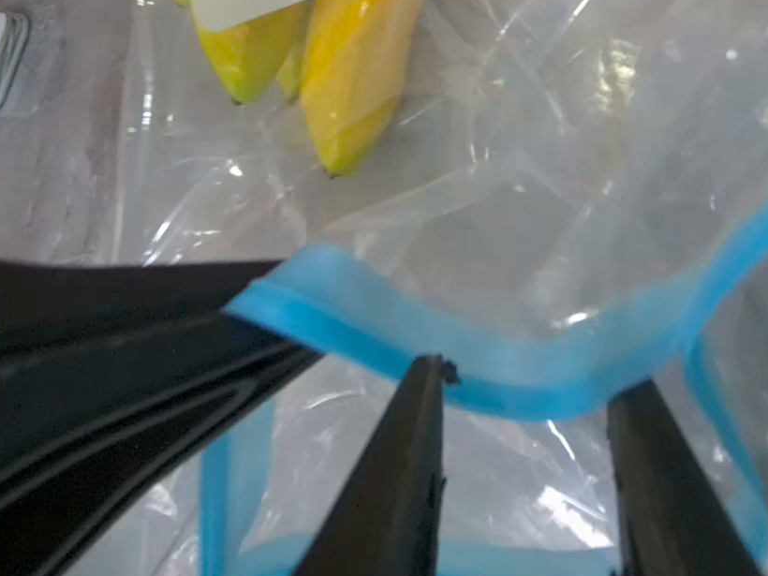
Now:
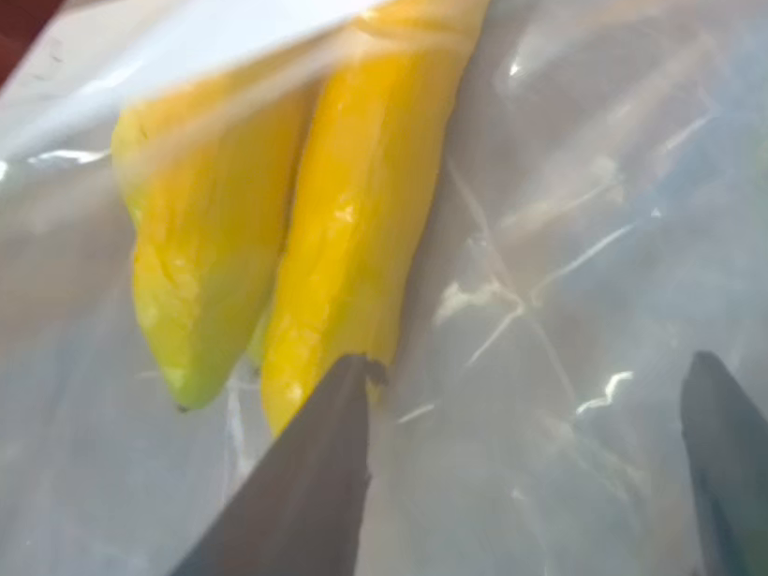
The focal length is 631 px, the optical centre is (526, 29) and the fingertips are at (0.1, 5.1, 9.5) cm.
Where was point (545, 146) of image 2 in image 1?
out of view
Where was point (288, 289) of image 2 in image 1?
[320, 30]
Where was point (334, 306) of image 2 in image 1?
[361, 48]
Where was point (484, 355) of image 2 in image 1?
[487, 90]
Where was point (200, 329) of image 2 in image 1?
[248, 43]
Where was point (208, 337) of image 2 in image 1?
[253, 50]
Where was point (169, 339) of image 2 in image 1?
[222, 45]
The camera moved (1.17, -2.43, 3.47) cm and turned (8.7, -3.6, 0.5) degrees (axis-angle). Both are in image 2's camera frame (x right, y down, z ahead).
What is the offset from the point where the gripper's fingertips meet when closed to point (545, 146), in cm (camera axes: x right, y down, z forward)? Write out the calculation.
Match in image 1: out of view, so can't triangulate
Depth by eye ≈ 16.5 cm
Right of the camera ≈ 0.5 cm
Down from the camera ≈ 2.9 cm
Offset = (right, down, depth) - fingertips = (0.5, 2.9, 16.5) - (0.1, 5.1, 9.5) = (0.4, -2.2, 7.0) cm
Between the fingers? no
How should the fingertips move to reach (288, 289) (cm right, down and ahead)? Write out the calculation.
Match in image 1: (320, 30)
Lens distortion: small, but non-square pixels can throw off triangulation
Depth by eye ≈ 14.4 cm
Right of the camera ≈ -5.5 cm
Down from the camera ≈ 5.5 cm
Offset = (right, down, depth) - fingertips = (-5.5, 5.5, 14.4) - (0.1, 5.1, 9.5) = (-5.6, 0.4, 4.9) cm
Between the fingers? no
